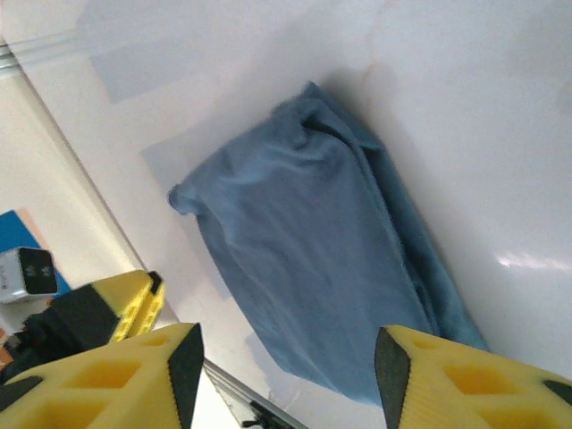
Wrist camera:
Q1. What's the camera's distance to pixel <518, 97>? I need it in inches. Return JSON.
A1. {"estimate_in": 5.0}

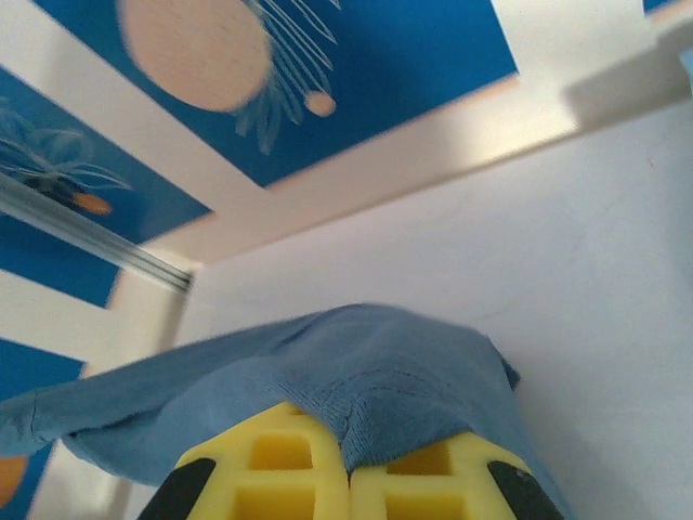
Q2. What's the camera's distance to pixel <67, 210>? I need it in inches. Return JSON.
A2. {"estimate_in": 31.6}

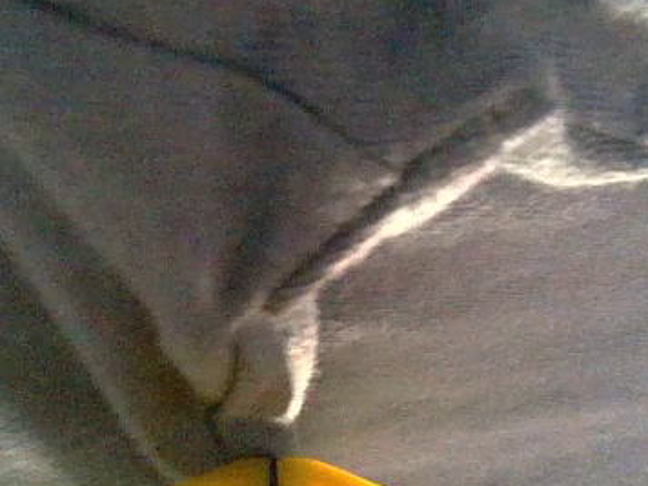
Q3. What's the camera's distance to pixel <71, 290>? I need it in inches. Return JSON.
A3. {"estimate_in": 2.8}

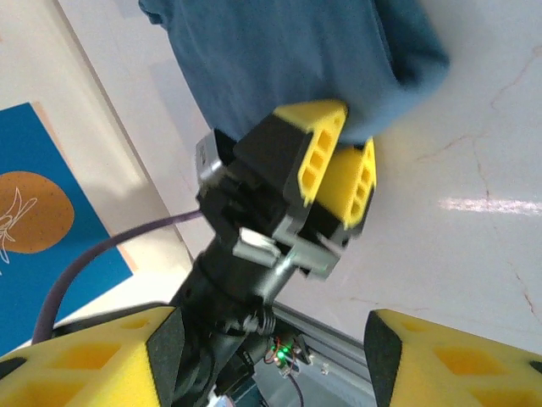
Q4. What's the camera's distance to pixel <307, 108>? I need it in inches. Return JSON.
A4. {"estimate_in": 7.6}

